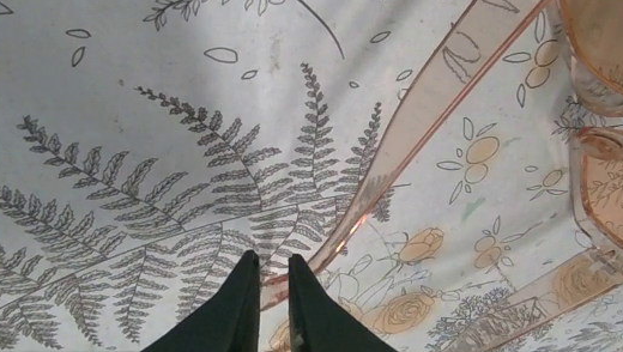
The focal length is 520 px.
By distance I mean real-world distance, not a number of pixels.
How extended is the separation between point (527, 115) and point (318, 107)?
7.9 cm

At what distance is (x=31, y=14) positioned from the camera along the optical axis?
4.28 inches

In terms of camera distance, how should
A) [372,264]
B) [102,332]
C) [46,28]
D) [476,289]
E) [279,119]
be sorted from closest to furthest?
[46,28] → [279,119] → [102,332] → [372,264] → [476,289]

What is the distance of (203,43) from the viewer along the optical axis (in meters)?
0.126

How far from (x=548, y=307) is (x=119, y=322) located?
211 millimetres

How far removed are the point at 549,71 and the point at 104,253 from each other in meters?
0.152

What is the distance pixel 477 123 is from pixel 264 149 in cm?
7.3

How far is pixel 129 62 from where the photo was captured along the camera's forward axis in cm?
12.2

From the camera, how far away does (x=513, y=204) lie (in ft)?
0.679

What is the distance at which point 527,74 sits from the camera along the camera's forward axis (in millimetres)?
170

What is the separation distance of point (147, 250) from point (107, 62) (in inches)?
2.42

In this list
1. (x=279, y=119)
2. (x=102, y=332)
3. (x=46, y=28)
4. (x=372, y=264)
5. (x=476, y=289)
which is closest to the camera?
(x=46, y=28)

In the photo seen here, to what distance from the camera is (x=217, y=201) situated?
0.155 metres

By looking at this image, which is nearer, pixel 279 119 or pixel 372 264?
pixel 279 119

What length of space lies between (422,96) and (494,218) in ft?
0.245

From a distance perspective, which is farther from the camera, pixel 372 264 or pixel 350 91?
pixel 372 264

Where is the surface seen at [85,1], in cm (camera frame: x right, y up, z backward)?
(-5.0, 3.8, -11.1)

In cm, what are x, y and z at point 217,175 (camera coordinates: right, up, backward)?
(-2.8, 0.0, -15.0)

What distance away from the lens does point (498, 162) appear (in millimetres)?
190

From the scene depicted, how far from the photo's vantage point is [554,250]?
238mm

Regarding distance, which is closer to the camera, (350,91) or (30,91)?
(30,91)

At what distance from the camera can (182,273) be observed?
16.7 cm

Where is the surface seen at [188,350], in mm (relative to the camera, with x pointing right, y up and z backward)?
(-19, -27, -78)
